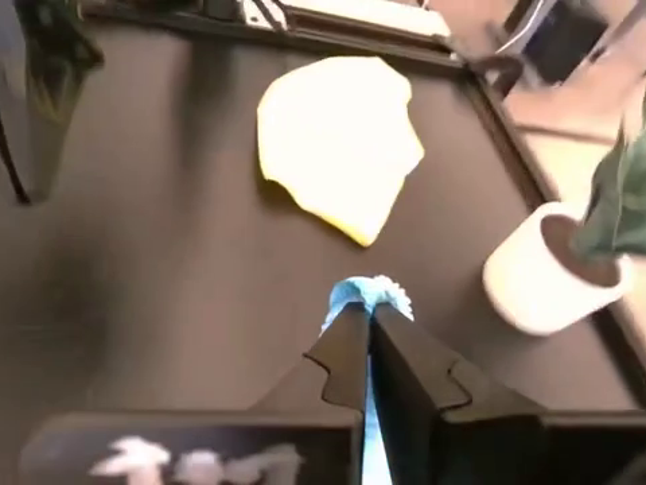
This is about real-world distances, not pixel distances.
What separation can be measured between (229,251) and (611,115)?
3.078 m

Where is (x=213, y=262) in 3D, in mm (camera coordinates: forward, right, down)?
(341, -86, 15)

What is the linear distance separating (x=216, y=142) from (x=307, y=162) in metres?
0.088

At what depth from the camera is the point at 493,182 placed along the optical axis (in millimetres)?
511

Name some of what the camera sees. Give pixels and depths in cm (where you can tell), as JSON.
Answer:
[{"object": "potted plant", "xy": [551, 283], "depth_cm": 34.9}, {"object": "blue towel", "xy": [362, 291]}]

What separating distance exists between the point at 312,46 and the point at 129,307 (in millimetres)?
398

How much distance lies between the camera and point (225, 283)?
13.15 inches

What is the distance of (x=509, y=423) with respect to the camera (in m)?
0.041

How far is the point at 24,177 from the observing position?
16.7 cm

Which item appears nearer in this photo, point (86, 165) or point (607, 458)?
point (607, 458)

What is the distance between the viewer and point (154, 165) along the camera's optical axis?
0.375m

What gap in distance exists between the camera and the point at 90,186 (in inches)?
13.56

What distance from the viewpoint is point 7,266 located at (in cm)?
29.1

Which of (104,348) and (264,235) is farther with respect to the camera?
(264,235)

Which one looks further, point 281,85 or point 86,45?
point 281,85

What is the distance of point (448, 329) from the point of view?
375 mm

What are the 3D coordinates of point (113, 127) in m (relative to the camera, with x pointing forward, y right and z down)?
(0.385, -0.185, -0.102)

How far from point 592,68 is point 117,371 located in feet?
11.877
